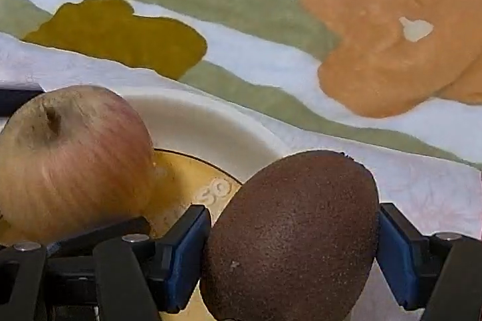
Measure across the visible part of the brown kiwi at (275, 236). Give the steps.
Physical size ≈ 4.2 cm
Opposite edges: (226, 208), (362, 287)
Apparent size = √((362 − 226)² + (287 − 208)²) = 157 px
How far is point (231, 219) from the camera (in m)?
0.125
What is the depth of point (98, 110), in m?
0.187
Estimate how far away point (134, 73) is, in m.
0.328
